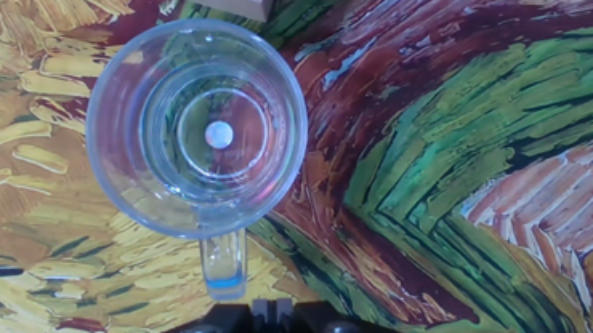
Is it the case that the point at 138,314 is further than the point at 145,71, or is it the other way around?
the point at 138,314

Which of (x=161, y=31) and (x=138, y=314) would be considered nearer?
(x=161, y=31)

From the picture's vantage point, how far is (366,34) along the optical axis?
421mm

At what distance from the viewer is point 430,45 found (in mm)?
422

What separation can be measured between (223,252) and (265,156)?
8.2 cm

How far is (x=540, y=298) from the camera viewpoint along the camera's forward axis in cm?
42.4

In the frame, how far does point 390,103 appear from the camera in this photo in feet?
1.387

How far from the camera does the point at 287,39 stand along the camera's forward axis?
1.382 ft

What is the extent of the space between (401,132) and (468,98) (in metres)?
0.044

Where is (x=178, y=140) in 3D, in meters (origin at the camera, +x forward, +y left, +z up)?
(0.396, 0.065, 0.015)

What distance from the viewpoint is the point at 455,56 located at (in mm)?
422

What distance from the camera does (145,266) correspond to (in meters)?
0.425

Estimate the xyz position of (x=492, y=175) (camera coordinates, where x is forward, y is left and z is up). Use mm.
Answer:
(424, -114, -5)

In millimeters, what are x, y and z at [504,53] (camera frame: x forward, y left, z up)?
(422, -121, 66)

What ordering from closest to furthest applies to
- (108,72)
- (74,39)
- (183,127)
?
(108,72)
(183,127)
(74,39)

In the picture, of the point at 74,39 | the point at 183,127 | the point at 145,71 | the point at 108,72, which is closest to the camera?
the point at 108,72

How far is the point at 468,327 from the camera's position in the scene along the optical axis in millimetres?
424

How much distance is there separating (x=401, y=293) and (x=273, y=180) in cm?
12.4

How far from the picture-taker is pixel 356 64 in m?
0.422

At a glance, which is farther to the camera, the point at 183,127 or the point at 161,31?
the point at 183,127

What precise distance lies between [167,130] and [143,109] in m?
0.034

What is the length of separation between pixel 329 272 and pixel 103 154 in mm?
171

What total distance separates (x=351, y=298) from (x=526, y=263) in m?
0.102
